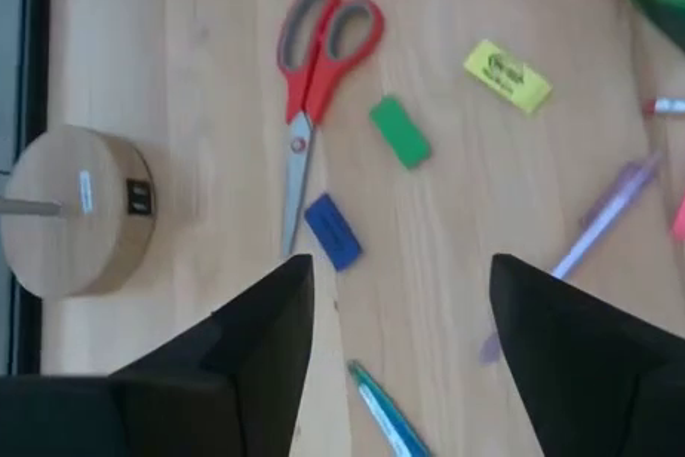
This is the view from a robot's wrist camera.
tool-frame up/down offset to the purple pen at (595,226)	4.2 cm down
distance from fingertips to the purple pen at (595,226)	17.1 cm
